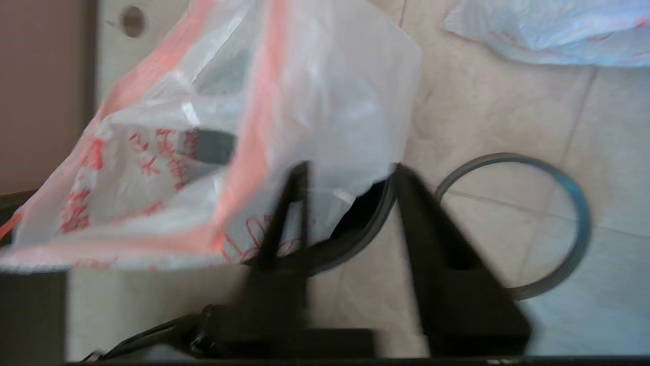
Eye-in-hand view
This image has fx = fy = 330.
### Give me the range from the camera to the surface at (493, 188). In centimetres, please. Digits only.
54.5

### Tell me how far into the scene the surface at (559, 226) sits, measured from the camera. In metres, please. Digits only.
0.532

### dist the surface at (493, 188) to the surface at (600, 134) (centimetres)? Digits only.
17.0

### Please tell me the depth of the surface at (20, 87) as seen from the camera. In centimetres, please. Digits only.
59.3

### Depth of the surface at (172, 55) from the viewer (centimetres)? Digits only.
26.9

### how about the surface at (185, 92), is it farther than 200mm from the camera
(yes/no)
yes

